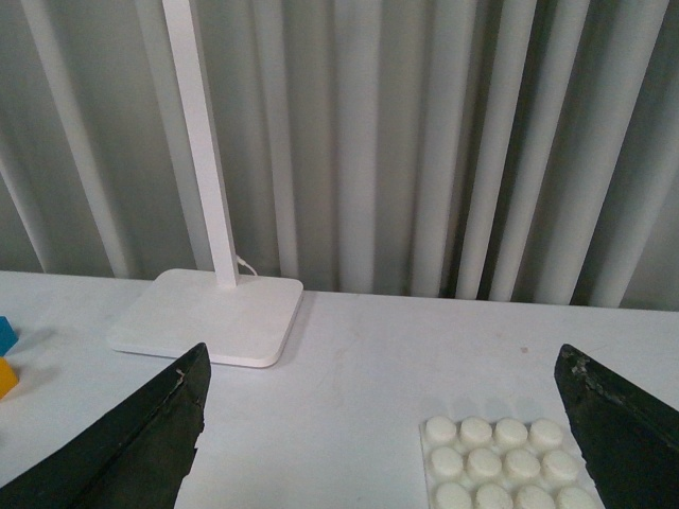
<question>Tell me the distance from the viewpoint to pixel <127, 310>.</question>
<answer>21.9 inches or so.</answer>
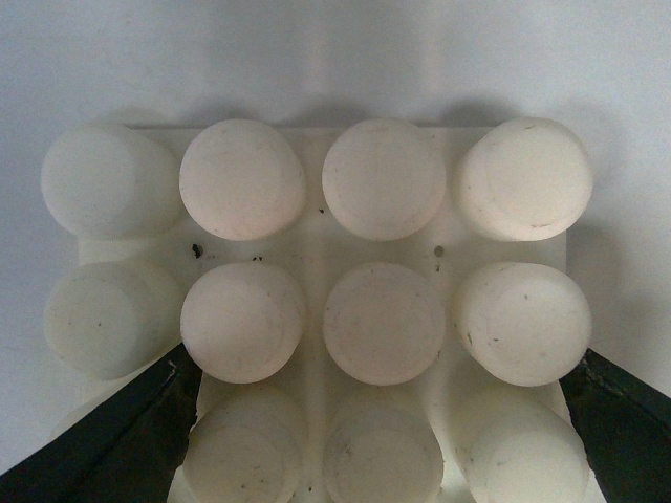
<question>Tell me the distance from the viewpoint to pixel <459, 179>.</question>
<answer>3.6 inches or so.</answer>
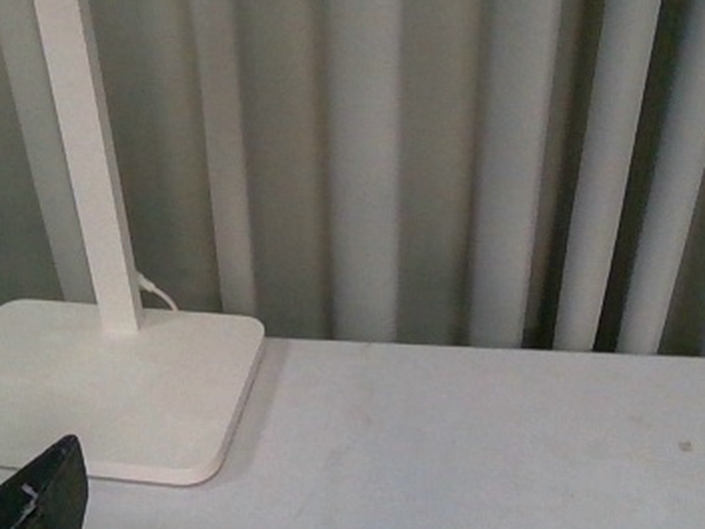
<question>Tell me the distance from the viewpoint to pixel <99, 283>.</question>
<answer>22.4 inches or so.</answer>
